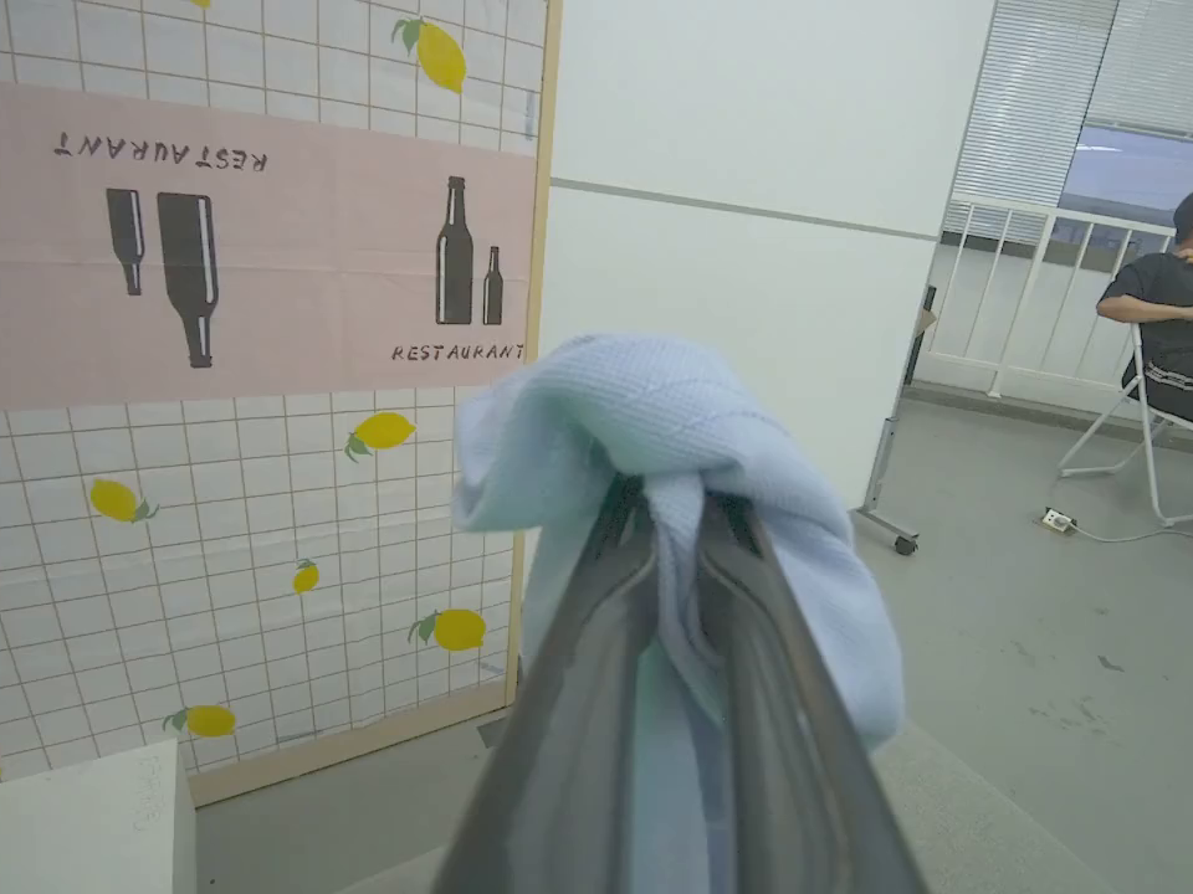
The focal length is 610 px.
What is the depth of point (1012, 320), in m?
3.552
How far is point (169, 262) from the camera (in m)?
0.605
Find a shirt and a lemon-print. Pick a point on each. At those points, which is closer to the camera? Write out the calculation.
Shirt: at (1162, 281), depth ≈ 241.1 cm
Lemon-print: at (384, 430), depth ≈ 79.2 cm
Depths: 79.2 < 241.1
Closer to the camera: lemon-print
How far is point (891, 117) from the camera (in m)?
1.363
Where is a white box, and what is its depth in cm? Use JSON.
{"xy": [68, 830], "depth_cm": 64.8}
